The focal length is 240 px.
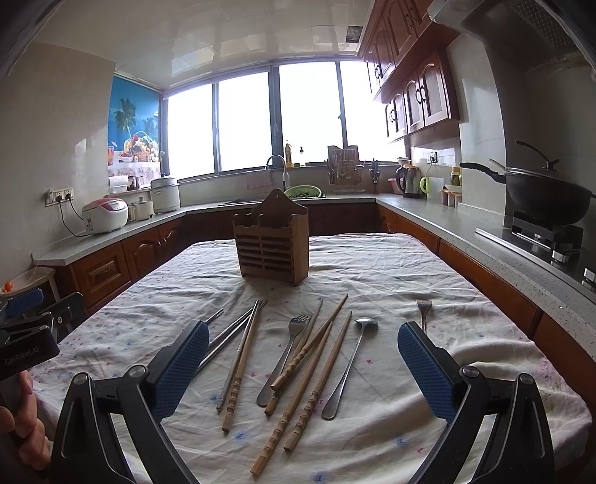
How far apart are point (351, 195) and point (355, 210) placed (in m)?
0.260

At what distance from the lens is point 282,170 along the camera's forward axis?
207.0 cm

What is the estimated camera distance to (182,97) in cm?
214.4

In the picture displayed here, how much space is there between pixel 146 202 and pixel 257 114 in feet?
4.685

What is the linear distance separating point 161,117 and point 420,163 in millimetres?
2833

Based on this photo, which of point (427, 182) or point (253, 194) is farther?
point (253, 194)

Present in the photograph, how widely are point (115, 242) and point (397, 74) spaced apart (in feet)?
6.553

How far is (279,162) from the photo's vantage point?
6.980ft

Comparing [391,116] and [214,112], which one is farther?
[214,112]

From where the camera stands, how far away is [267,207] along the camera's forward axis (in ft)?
1.696

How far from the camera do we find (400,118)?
151.3 centimetres

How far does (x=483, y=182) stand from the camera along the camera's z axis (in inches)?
28.76

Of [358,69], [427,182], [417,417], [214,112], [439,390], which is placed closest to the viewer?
[439,390]

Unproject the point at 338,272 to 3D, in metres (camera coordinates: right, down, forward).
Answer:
(0.088, 0.065, 0.501)

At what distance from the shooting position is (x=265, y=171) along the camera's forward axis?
82.38 inches

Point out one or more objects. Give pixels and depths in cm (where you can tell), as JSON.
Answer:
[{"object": "fork", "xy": [287, 352], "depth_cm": 26.8}, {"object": "slatted wooden utensil holder", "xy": [273, 247], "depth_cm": 45.8}, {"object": "black wok", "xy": [545, 197]}, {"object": "spoon", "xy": [350, 365], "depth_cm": 23.6}, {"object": "kettle", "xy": [409, 182], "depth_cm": 152.1}]

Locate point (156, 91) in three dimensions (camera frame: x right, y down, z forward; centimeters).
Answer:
(-164.8, -178.5, 194.8)

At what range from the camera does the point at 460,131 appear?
842mm
